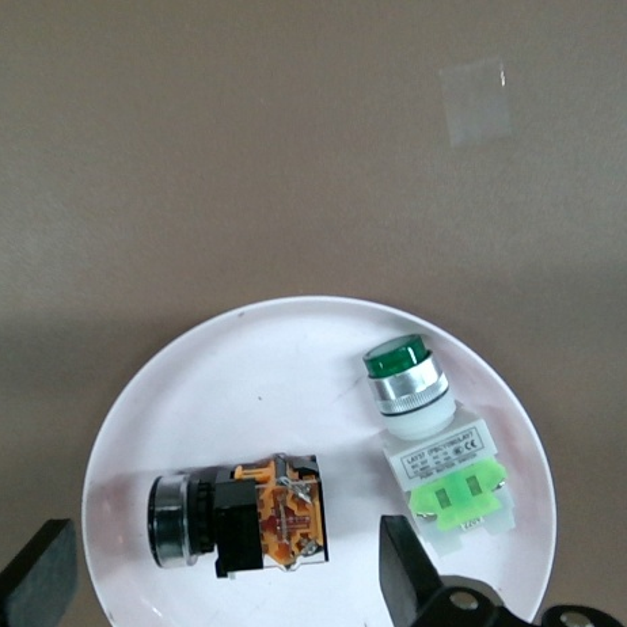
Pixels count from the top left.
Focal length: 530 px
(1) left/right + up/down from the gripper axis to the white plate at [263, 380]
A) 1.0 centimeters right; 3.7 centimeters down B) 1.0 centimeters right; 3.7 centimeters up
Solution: B) 1.0 centimeters right; 3.7 centimeters up
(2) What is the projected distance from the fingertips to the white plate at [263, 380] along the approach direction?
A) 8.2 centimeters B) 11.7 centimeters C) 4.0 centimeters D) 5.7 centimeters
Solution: D) 5.7 centimeters
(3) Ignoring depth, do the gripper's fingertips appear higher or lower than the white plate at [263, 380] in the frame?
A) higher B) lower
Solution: B) lower
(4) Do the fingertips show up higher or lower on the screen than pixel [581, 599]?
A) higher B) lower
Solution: A) higher
